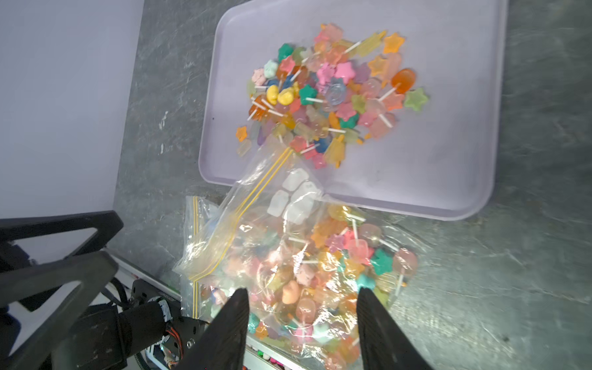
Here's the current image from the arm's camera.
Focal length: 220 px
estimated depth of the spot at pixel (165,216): 432 mm
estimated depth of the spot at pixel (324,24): 290 mm
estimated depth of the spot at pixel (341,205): 259 mm
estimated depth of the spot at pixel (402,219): 230 mm
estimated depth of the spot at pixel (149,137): 482 mm
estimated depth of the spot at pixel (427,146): 223 mm
